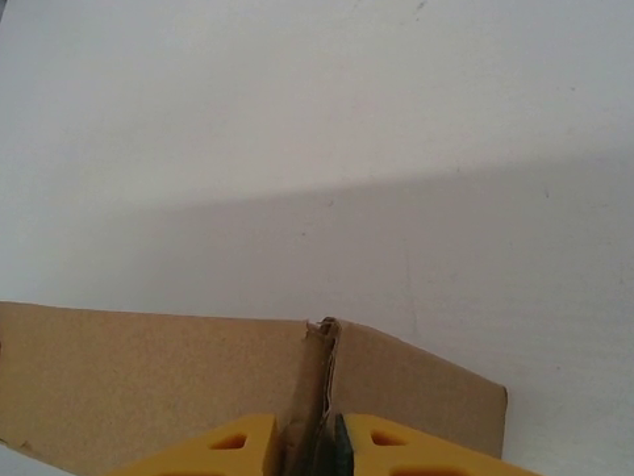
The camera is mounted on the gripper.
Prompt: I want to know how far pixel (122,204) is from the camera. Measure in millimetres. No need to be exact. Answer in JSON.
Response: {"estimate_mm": 322}

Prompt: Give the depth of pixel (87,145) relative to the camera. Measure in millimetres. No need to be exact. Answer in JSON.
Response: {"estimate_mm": 374}

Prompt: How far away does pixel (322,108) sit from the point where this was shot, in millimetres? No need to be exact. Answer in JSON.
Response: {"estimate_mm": 247}

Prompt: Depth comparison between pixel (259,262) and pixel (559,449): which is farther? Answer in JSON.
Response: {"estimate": "pixel (259,262)"}

